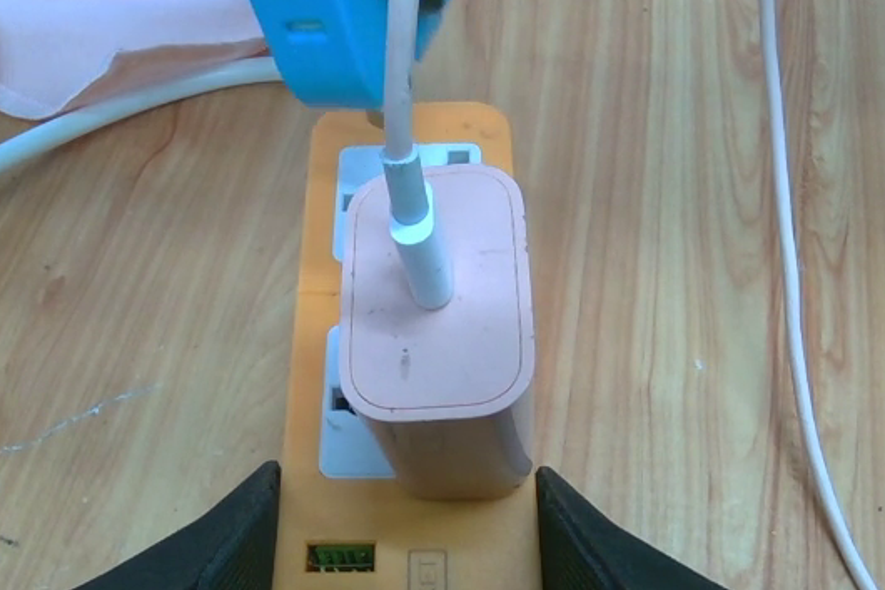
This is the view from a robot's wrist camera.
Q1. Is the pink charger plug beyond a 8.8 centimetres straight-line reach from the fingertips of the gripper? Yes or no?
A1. no

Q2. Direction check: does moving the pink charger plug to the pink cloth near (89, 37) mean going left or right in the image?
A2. left

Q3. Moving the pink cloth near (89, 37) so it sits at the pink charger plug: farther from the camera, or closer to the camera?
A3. closer

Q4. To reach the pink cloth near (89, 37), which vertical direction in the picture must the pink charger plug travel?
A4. up

